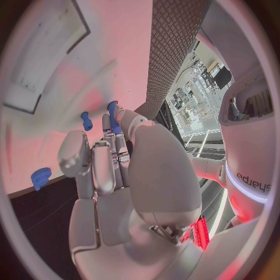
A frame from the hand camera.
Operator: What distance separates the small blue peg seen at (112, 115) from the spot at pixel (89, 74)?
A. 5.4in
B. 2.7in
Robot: B.
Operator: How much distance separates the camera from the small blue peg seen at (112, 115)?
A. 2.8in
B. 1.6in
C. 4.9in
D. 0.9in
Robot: C.
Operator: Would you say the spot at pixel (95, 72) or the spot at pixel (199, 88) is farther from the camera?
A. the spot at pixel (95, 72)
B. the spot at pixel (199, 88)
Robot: B.
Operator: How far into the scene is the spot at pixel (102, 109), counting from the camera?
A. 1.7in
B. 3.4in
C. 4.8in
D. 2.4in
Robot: C.
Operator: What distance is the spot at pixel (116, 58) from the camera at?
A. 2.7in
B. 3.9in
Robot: A.
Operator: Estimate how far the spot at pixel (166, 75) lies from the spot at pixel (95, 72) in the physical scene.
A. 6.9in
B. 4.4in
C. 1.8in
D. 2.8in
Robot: A.
